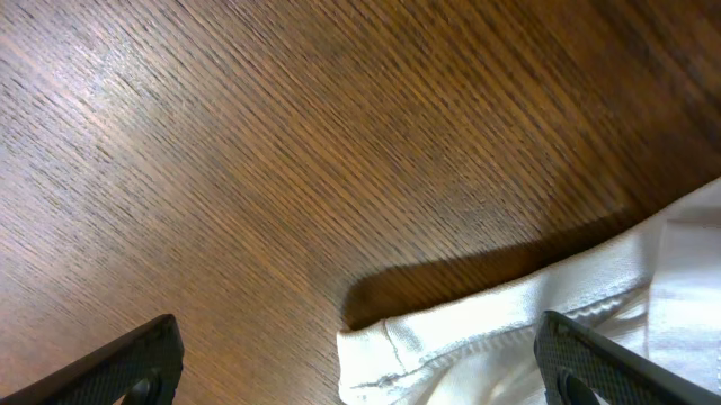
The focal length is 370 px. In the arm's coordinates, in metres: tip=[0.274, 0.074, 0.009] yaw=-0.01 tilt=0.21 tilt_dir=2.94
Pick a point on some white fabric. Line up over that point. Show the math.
White fabric: at (446, 354)
Spot straight below the gripper: (372, 285)
Error right in the picture: about 0.025 m
Error up in the picture: about -0.024 m
Picture right, in the arm's axes = (cos(yaw), sin(yaw)) = (cos(-0.01), sin(-0.01)) = (1.000, -0.010)
Picture up, in the arm's axes = (-sin(yaw), cos(yaw)) = (0.010, 1.000)
Move = error right * picture right + error up * picture up = 0.025 * (1.000, -0.010) + (-0.024) * (0.010, 1.000) = (0.025, -0.024) m
Goal = tip + move = (0.274, 0.074) + (0.025, -0.024) = (0.299, 0.050) m
Distance to move = sqrt(0.025^2 + (-0.024)^2) = 0.035 m
Lined up before moving (within 0.02 m)? 0.035 >= 0.02, so no
